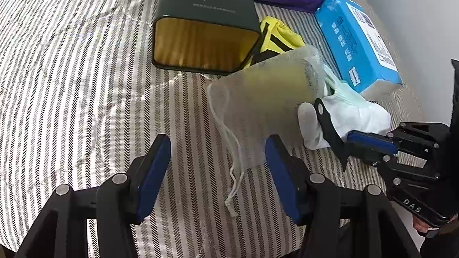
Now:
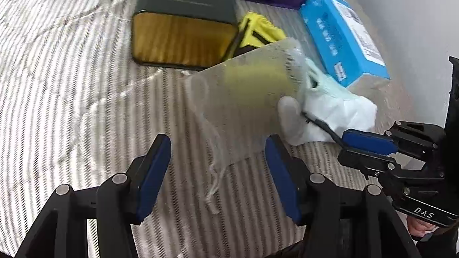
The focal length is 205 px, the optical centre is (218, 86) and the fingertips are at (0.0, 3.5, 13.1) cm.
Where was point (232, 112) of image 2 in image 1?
[252, 118]
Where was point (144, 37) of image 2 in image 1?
[165, 41]
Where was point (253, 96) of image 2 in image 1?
[272, 102]
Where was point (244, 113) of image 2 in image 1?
[263, 119]
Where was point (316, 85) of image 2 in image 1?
[332, 93]
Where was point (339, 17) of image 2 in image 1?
[353, 22]
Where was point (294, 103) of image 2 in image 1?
[313, 110]
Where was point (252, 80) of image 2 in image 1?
[272, 86]
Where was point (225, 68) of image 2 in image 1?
[246, 75]
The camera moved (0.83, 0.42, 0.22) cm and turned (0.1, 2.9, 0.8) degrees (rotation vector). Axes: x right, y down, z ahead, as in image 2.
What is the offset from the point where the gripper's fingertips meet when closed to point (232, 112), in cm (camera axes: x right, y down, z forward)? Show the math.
Same point in image 1: (252, 118)
Lens distortion: small
Corrected for the turn = (252, 118) rotated by (-0.1, -2.9, -0.8) degrees = (242, 118)
Shift in x = 242 - 232 = 10 px
Pixels from centre = 242 - 218 = 24 px
Depth = (focal length * move right - pixels from centre * move ahead) / shift = (205 * 0.83 - 24 * 0.22) / 10 = (170.15 - 5.28) / 10 = 164.87 / 10 = 16.5 cm
Right of the camera = (x - centre x) * depth / focal length = (232 - 218) * 16.5 / 205 = 1.1 cm
Down from the camera = (y - centre y) * depth / focal length = (112 - 86) * 16.5 / 205 = 2.1 cm
From the fingertips = (right, down, depth) - fingertips = (1.1, 2.1, 16.5) - (0.0, 3.5, 13.1) = (1.1, -1.4, 3.4) cm
Is that point where the fingertips would close? no
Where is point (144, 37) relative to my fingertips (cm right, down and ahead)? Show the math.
Same point in image 1: (165, 41)
Lens distortion: too large to triangulate
Depth: about 14.2 cm
Right of the camera: about -5.4 cm
Down from the camera: about -3.6 cm
From the fingertips = (right, down, depth) - fingertips = (-5.4, -3.6, 14.2) - (0.0, 3.5, 13.1) = (-5.4, -7.1, 1.1) cm
Is that point where the fingertips would close? no
